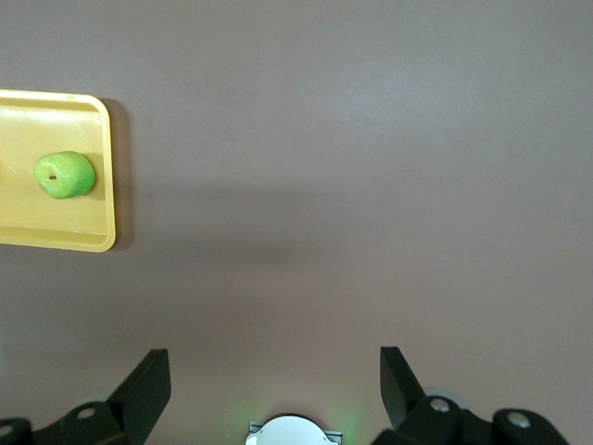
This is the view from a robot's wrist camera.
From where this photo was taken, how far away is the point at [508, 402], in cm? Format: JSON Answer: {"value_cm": 65.6}
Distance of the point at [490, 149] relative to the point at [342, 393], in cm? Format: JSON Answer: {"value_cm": 50.7}
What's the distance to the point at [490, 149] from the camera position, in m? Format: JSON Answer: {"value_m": 0.555}
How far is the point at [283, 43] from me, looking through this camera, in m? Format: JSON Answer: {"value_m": 0.547}
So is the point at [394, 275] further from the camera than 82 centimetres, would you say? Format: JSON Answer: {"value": false}
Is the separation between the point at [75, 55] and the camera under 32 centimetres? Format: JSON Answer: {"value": false}
